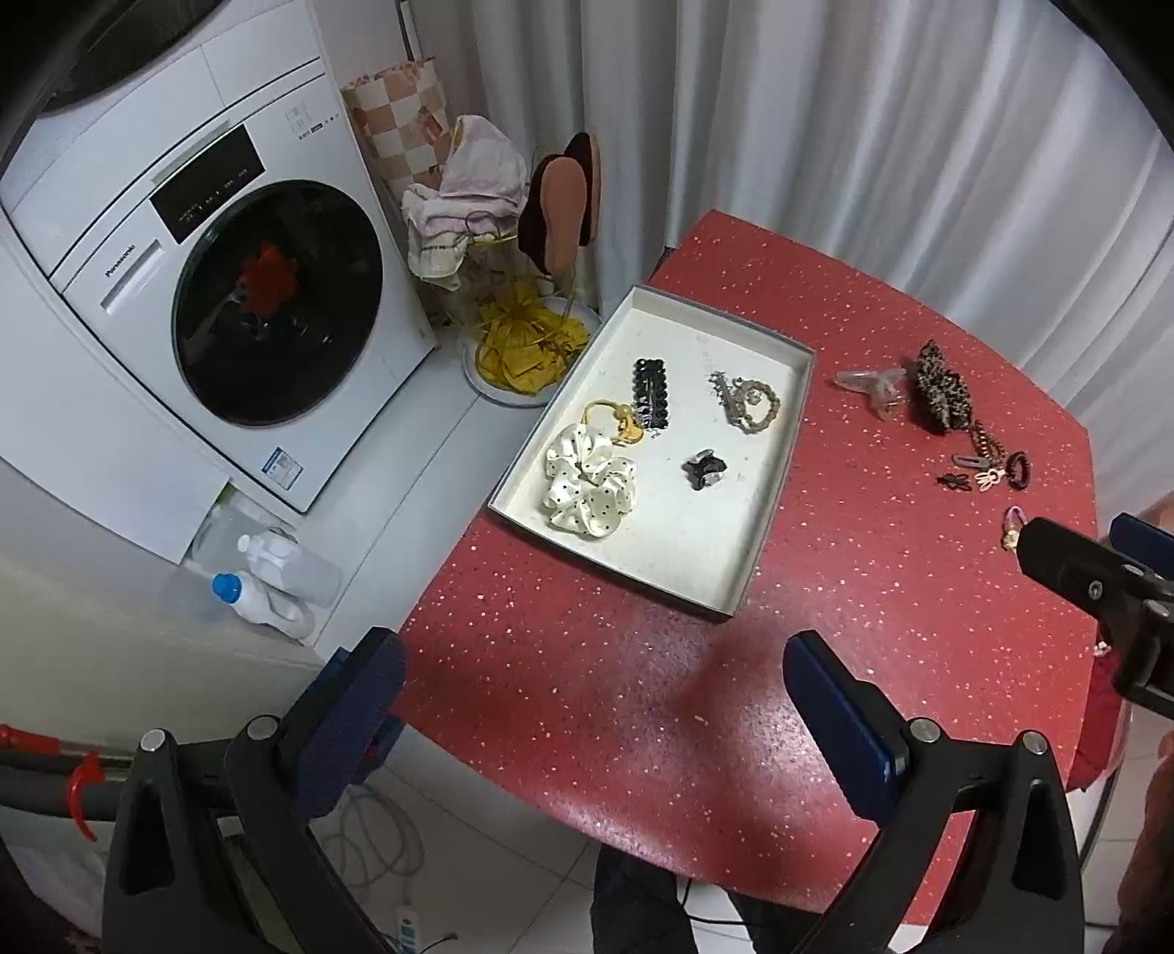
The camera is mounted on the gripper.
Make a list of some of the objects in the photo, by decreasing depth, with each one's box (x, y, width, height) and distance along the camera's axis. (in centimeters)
white plastic bottle: [238, 530, 103, 76], 74.3 cm
white plastic bottle: [211, 571, 102, 71], 71.2 cm
brown slipper: [518, 156, 70, 118], 65.0 cm
brown slipper: [564, 132, 38, 115], 63.9 cm
yellow hair tie: [581, 399, 63, 46], 40.0 cm
white shallow tray: [489, 287, 325, 329], 36.4 cm

